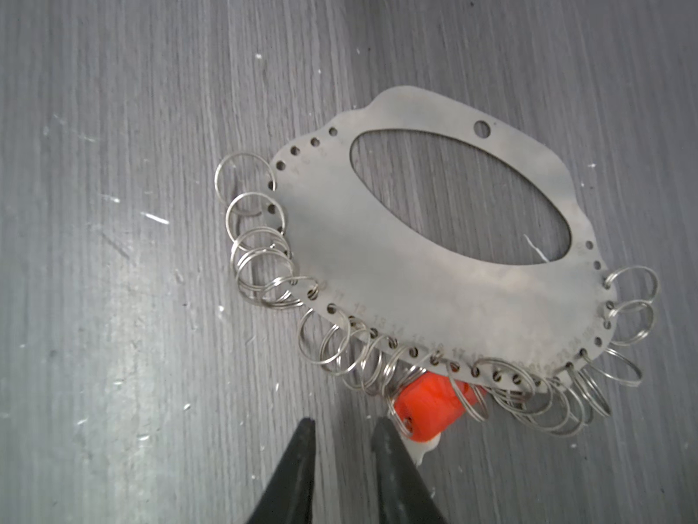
Question: Between the keys @ (428, 405) and the point at (649, 462), what's closest to the camera?
Answer: the keys @ (428, 405)

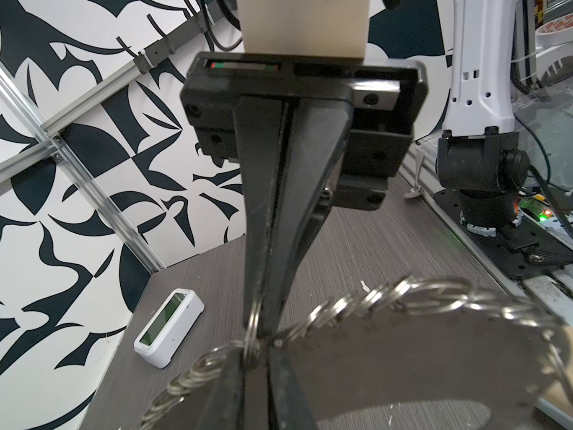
Question: Between the point at (357, 72) and the point at (31, 175), what's closest to the camera?
Answer: the point at (357, 72)

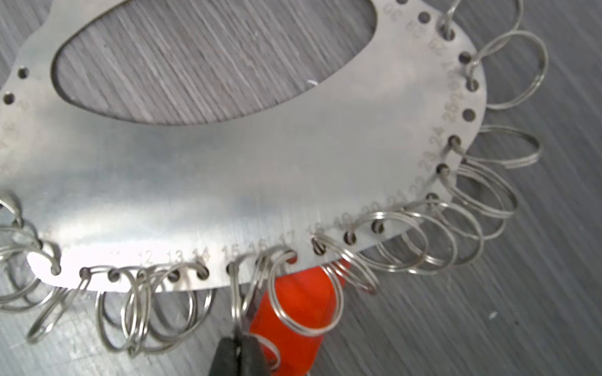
Question: Between the red-tagged silver keys @ (296, 337) and the point at (530, 15), what's closest to the camera?
Answer: the red-tagged silver keys @ (296, 337)

